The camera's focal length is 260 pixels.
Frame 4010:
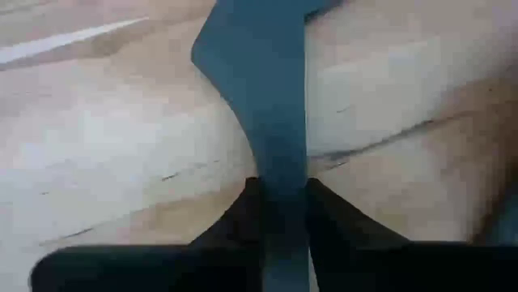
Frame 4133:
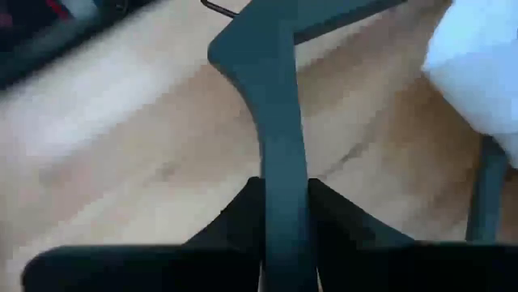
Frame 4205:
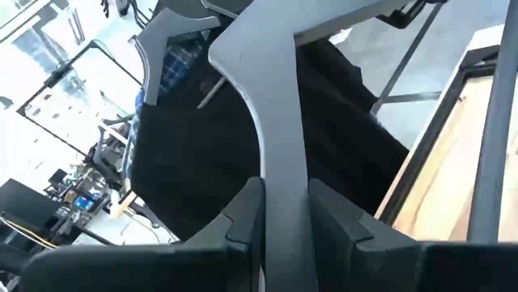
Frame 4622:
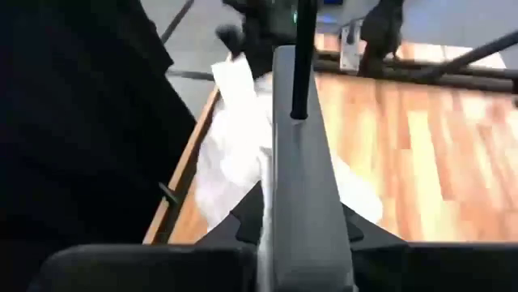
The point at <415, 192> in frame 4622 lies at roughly 509 millimeters from the camera.
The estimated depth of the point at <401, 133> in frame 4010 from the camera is 105 millimeters.
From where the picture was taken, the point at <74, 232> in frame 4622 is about 385 millimeters away.
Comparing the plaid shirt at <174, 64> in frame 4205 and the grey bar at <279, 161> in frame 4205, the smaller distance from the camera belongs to the grey bar.
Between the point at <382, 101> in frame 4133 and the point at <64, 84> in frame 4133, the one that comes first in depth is the point at <382, 101> in frame 4133.
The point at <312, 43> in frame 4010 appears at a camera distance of 106 millimeters.
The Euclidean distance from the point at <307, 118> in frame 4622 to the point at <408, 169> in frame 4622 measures 530 millimeters.
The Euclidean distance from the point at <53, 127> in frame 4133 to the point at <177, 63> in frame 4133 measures 127 millimeters.
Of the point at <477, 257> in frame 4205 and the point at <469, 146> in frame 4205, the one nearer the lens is the point at <477, 257> in frame 4205.
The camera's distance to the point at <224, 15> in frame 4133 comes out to 255 millimeters.
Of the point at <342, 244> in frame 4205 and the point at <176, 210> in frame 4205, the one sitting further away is the point at <176, 210> in frame 4205.
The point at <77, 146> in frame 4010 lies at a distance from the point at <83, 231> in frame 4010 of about 35 millimeters.
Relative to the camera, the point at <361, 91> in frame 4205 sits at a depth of 546 millimeters.
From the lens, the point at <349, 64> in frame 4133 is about 205 millimeters away.
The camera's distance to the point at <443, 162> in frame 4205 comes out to 527 millimeters.
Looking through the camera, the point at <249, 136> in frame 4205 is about 477 millimeters away.
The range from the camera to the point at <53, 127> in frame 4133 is 237 millimeters.
